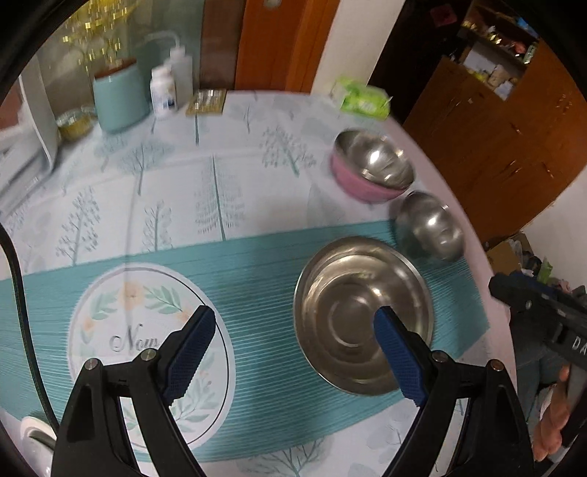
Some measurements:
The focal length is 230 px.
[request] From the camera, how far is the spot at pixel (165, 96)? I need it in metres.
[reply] Approx. 0.292 m.
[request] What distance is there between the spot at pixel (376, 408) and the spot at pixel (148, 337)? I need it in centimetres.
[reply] Approx. 24.6 cm.
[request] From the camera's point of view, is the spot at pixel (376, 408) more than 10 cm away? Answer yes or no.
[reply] Yes.
